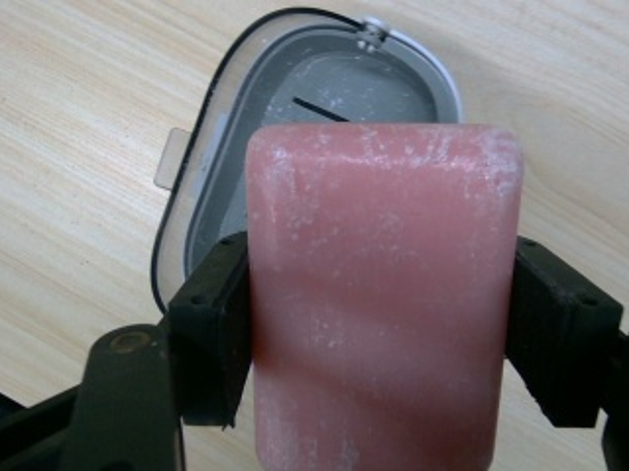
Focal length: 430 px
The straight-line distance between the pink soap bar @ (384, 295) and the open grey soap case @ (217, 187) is 113 mm.
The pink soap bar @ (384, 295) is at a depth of 76 mm.
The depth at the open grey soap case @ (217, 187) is 173 mm.
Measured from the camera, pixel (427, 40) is 180 mm away.
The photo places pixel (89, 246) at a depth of 227 mm.
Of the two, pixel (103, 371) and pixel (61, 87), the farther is pixel (61, 87).
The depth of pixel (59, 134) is 219 mm.
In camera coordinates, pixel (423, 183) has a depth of 71 mm.
